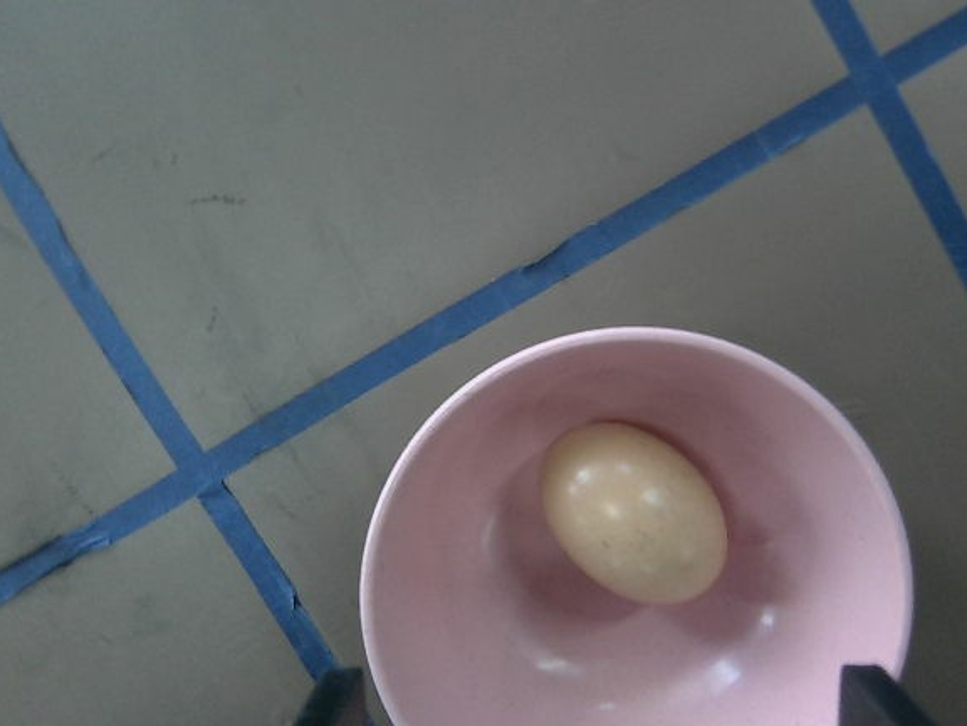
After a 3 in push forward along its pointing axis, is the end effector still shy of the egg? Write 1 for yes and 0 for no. 0
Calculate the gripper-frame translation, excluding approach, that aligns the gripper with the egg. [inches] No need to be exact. 1 to the right; 1 up
